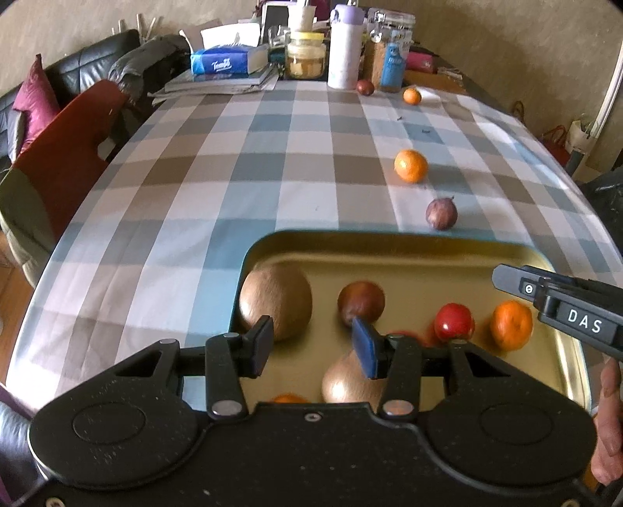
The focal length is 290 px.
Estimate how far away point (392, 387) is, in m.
0.068
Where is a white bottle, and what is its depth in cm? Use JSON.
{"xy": [345, 47], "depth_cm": 47.7}
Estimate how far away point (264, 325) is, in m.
0.126
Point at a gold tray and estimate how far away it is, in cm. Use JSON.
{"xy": [448, 254], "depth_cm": 26.5}
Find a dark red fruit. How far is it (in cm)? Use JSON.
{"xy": [360, 302], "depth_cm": 20.8}
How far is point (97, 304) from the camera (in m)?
0.223
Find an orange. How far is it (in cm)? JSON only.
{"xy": [411, 166], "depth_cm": 32.8}
